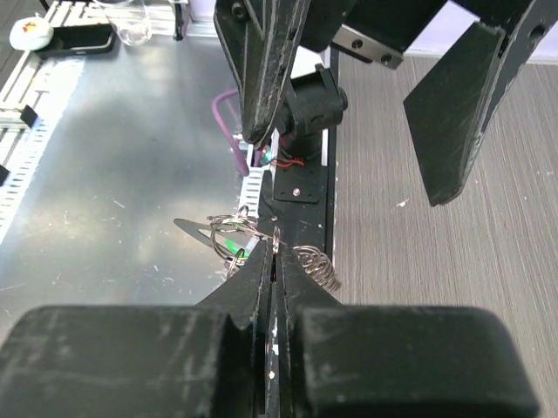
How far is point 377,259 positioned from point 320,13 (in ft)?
1.208

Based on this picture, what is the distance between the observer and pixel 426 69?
62.6 cm

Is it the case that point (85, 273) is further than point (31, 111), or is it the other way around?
point (31, 111)

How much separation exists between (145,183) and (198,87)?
20.7cm

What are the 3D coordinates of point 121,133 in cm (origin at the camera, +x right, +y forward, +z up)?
(-26.5, 56.7, 12.5)

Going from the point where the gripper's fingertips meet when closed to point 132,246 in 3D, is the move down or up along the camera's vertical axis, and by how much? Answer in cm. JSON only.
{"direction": "down", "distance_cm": 3.6}

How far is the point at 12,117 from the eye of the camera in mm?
554

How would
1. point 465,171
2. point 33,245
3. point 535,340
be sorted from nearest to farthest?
point 465,171 → point 535,340 → point 33,245

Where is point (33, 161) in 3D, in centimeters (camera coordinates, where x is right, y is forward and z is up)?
(-39.9, 54.6, 7.6)

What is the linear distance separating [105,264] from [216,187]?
0.617 feet

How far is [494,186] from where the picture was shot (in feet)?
1.697

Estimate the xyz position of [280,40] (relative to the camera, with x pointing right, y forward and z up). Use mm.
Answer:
(0, 120, 59)

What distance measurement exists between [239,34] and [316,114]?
27.7 centimetres

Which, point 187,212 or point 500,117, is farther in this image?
point 500,117

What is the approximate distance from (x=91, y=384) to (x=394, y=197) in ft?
1.703

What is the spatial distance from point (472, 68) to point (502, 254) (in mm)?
407

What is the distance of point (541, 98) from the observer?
0.592m

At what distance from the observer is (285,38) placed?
120mm

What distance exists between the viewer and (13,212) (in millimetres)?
507

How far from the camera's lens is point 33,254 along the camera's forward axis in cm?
47.7

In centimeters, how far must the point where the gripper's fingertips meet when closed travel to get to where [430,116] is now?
10.6

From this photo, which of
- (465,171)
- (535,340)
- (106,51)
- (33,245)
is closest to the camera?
(465,171)

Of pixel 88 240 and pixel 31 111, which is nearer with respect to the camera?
pixel 88 240

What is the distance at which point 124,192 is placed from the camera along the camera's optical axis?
1.700 feet

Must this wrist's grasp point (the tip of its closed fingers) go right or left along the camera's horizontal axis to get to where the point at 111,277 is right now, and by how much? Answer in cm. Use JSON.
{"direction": "left", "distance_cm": 22.8}

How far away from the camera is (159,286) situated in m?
0.456

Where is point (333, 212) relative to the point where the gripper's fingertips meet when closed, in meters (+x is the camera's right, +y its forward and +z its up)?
(0.081, 0.353, 0.012)
